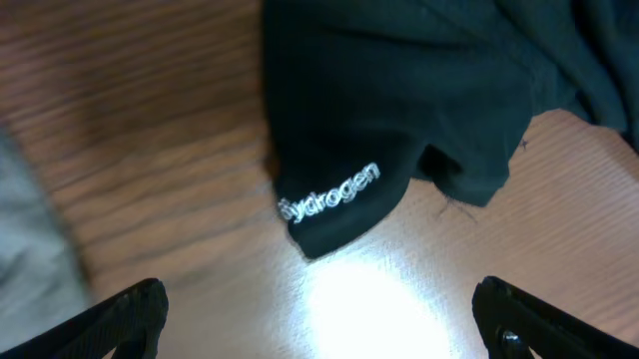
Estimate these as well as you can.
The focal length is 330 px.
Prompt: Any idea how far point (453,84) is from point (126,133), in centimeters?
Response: Roughly 16.1 centimeters in a straight line.

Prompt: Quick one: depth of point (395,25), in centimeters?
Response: The camera is 15.8 centimeters from point (395,25).

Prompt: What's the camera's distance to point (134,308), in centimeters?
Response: Around 8.0 centimeters.

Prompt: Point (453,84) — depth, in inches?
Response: Around 6.4 inches.

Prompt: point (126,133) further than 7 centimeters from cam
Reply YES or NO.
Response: YES.

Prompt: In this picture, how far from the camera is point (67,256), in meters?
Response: Looks like 0.147 meters.

